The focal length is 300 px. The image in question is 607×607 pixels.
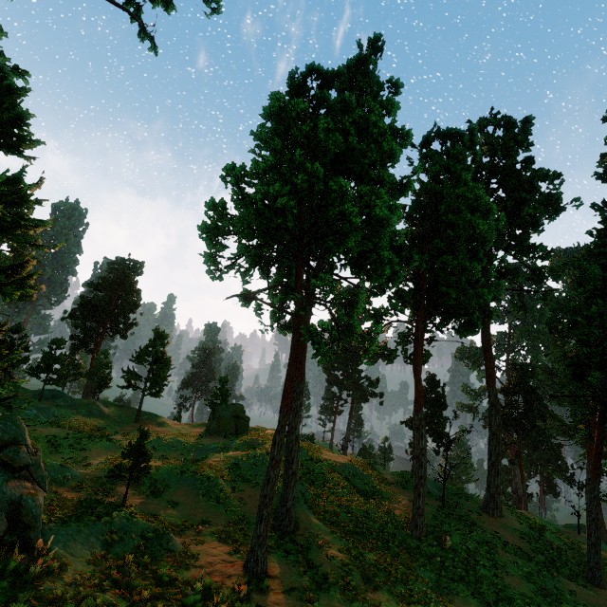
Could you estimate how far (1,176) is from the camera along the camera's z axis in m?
9.62

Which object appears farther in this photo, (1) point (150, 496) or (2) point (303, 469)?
(2) point (303, 469)

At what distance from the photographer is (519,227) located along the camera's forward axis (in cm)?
3303

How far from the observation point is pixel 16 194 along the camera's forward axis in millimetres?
10141

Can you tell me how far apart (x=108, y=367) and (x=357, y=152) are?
39766 millimetres

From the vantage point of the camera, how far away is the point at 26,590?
7.03 metres

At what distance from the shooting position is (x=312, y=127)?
16.6 m

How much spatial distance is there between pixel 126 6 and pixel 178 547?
35899mm

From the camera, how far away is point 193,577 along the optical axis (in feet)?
35.3

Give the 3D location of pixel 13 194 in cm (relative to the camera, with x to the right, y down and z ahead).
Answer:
(-966, -362, 1012)

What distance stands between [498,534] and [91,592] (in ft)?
86.8

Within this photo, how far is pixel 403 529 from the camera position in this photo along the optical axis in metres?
19.3

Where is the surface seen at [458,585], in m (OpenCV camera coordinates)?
(8.13, 14.80, 15.91)

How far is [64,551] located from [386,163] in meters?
23.2

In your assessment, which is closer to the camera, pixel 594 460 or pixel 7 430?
pixel 7 430

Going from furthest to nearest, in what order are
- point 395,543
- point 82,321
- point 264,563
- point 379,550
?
1. point 82,321
2. point 395,543
3. point 379,550
4. point 264,563

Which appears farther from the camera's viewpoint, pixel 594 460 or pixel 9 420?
pixel 594 460

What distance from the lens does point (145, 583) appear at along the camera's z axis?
9188 millimetres

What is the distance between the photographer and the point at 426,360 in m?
34.1

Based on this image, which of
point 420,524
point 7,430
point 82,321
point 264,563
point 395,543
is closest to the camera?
point 7,430

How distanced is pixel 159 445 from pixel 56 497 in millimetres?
16239

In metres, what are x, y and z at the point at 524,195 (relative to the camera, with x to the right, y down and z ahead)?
(22.21, -10.80, 30.44)

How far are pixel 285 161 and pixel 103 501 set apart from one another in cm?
1844
